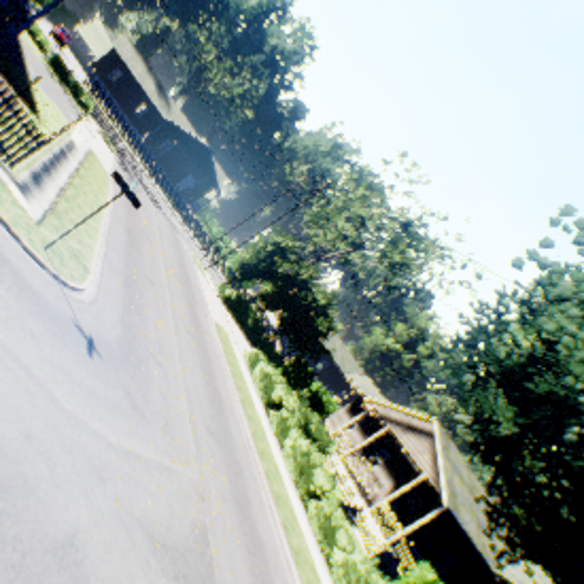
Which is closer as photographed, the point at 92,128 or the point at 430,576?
the point at 430,576

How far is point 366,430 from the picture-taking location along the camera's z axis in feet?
168

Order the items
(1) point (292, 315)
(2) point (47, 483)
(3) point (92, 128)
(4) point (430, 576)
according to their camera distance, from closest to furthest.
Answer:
(2) point (47, 483) → (4) point (430, 576) → (3) point (92, 128) → (1) point (292, 315)

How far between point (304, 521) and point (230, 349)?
1263 cm

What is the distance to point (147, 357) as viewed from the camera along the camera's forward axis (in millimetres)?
17916

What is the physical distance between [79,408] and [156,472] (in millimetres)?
2473

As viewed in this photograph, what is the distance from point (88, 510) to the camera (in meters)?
9.19

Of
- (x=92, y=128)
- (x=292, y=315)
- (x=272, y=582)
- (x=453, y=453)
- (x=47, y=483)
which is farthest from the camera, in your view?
(x=292, y=315)

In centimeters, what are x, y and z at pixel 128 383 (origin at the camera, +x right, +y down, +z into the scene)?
(-366, 200, 1472)

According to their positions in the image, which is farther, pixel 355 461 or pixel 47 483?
pixel 355 461

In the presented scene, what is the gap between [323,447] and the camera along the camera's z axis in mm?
41179

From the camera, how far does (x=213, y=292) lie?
47.7 m

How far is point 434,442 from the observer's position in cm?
3858

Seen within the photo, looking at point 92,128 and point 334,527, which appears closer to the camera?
point 334,527

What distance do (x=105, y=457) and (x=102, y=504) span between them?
1235mm

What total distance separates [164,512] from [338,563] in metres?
12.1

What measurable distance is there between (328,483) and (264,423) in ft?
14.2

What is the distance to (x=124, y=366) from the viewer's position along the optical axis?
15.2 metres

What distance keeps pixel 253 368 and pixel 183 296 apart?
7.23 meters

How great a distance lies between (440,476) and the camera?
3559 centimetres

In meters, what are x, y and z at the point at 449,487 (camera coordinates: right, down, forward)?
(7.02, 9.17, 35.36)

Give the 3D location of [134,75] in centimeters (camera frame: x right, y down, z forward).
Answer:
(-1799, -2474, 7394)

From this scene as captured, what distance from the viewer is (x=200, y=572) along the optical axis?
1199cm
